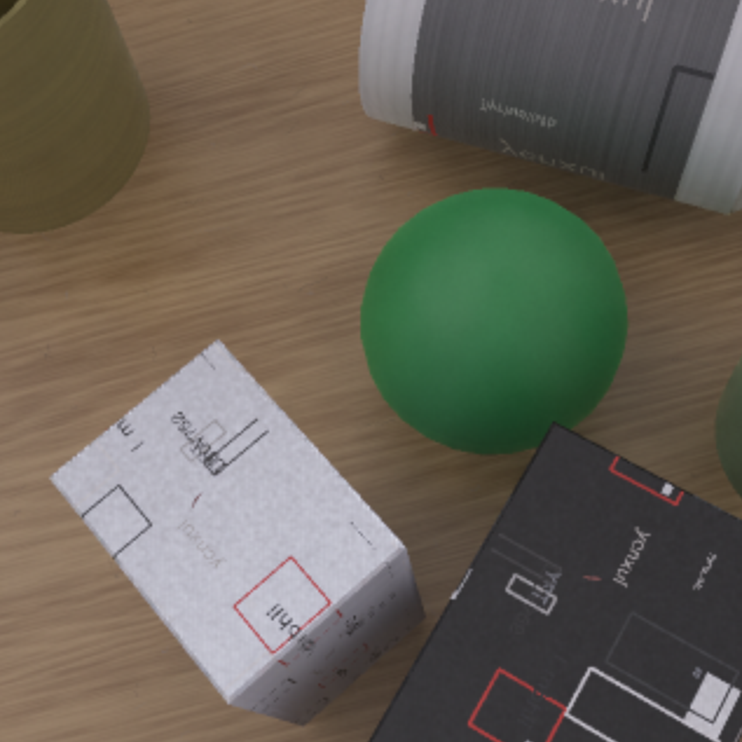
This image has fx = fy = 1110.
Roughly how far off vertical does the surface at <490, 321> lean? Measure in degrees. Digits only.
67
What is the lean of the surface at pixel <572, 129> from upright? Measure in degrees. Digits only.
14
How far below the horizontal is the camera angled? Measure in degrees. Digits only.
69
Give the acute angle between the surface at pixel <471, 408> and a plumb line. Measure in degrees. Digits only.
29
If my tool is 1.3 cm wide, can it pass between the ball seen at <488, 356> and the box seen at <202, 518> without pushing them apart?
yes
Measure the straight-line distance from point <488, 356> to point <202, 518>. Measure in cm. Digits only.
7.8
